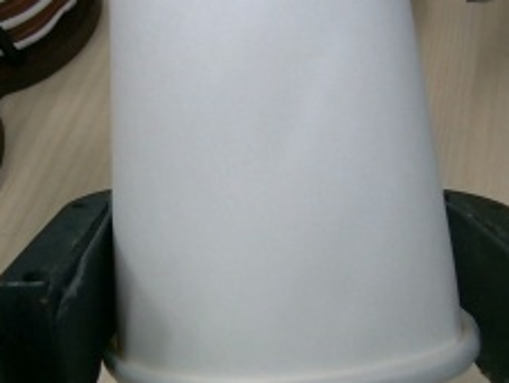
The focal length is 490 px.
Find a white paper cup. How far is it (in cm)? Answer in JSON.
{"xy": [289, 305], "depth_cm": 6.7}
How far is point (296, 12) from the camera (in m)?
0.070
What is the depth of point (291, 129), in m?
0.069
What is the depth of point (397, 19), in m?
0.078
